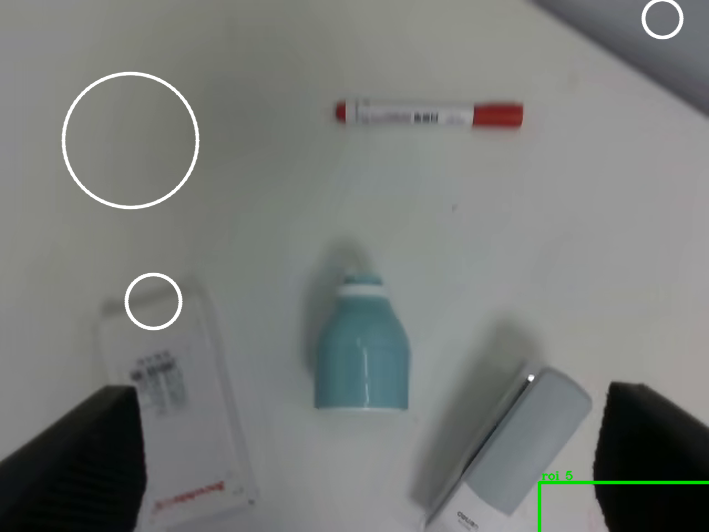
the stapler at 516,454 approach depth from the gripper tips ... 22.5 cm
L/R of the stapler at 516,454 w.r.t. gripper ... right
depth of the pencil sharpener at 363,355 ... 38.4 cm
